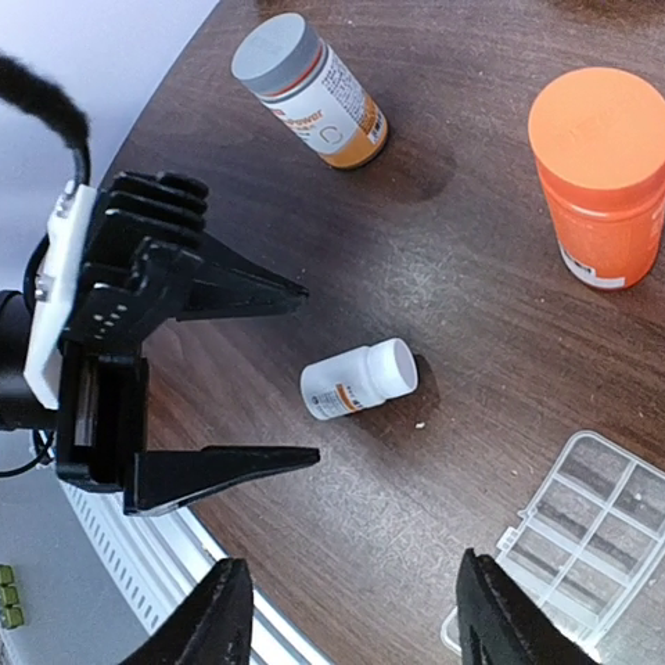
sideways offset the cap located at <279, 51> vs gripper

3.8 centimeters to the left

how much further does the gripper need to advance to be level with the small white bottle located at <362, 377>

14.7 centimeters

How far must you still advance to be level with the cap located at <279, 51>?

20.0 centimeters

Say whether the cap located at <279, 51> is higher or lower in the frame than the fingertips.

higher

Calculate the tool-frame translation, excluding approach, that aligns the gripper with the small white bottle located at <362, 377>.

0.6 centimeters to the right, 3.2 centimeters down

